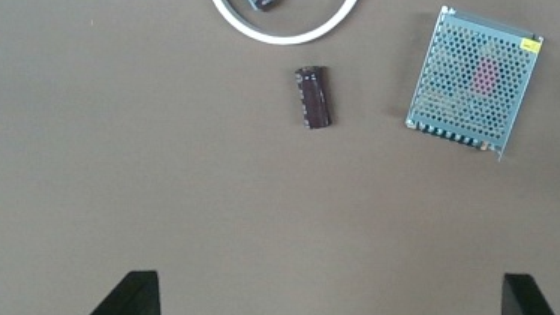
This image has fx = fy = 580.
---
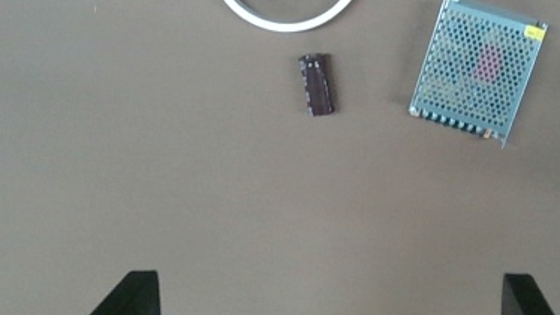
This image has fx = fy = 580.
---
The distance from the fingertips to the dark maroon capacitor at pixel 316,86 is 43.9 centimeters.
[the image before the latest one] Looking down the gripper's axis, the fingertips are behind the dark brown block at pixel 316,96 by 43.5 centimeters.
